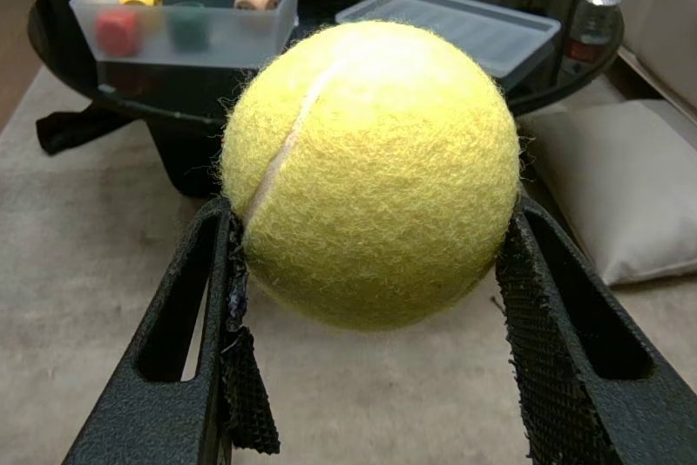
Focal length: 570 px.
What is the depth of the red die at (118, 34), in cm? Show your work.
Physical span ≈ 5.9 cm
Opposite edges: (118, 9), (118, 56)
Span in pixels = 56 - 9 = 47 px
Depth = focal length · physical span / span in pixels = 570 · 5.9 / 47 = 71.6 cm
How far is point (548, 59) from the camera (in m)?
0.75
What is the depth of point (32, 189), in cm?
120.9
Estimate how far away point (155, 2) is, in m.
0.78
